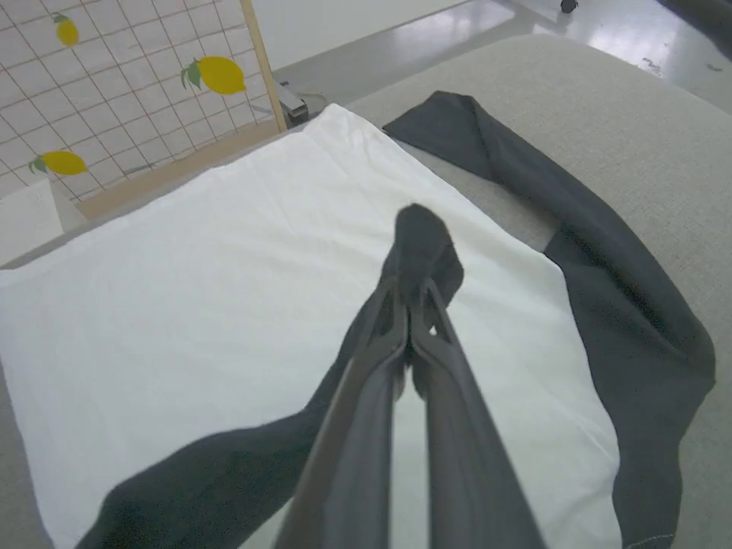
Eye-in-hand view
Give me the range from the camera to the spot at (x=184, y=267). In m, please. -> 0.308 m or so.
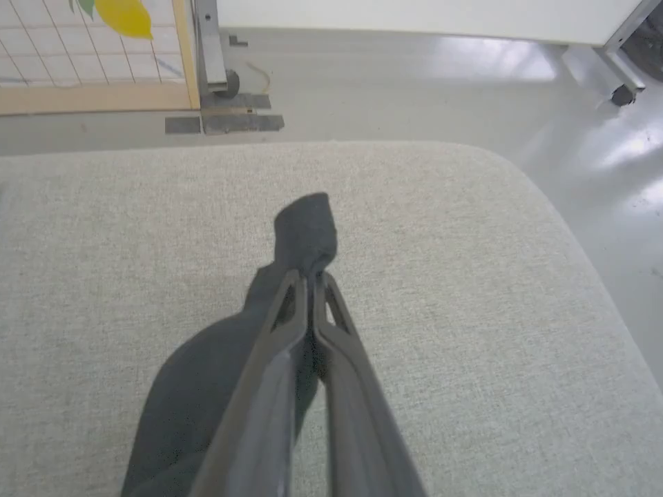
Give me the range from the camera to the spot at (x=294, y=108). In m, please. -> 0.797 m or so.
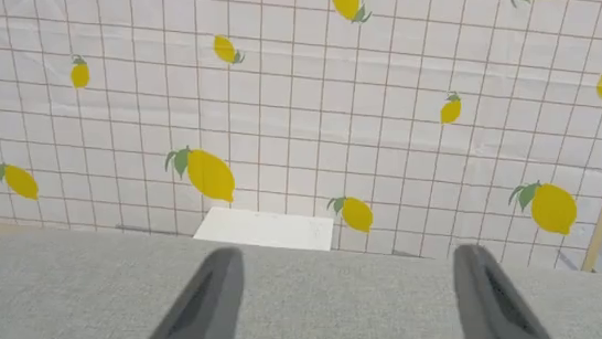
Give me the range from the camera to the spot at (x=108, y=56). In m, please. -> 0.900 m or so.
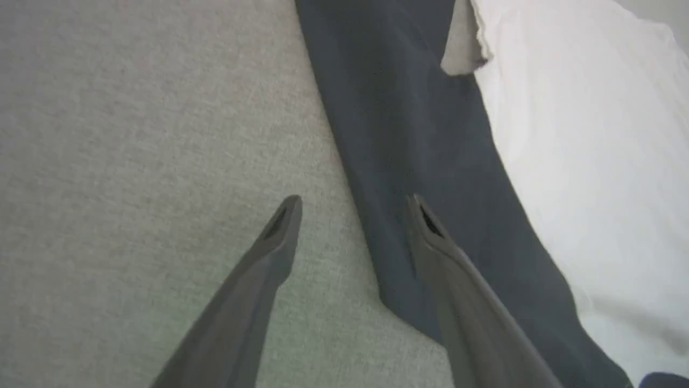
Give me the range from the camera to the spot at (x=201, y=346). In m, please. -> 0.056 m or so.
